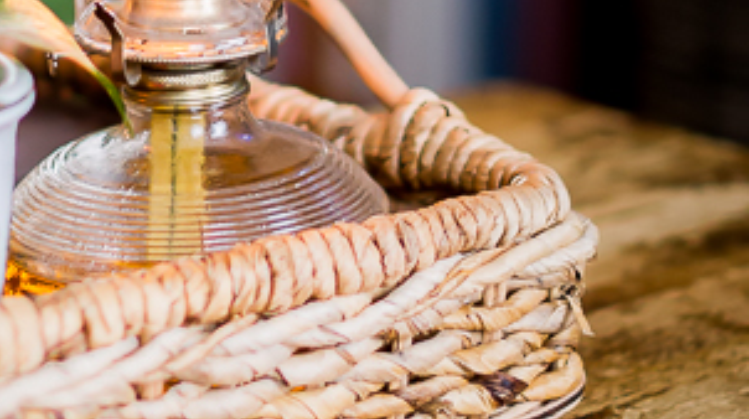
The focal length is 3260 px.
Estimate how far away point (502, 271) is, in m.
1.092
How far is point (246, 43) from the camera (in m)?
1.143
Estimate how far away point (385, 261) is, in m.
1.066
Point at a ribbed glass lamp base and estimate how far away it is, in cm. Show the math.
Pixel: (174, 194)
Endpoints: (11, 224), (358, 164)
Span in pixels = √((358 - 11)² + (224 - 164)²) = 352 px
True span ≈ 12.2 cm
Depth = focal length · true span / span in pixels = 3260 · 12.2 / 352 = 113.0 cm
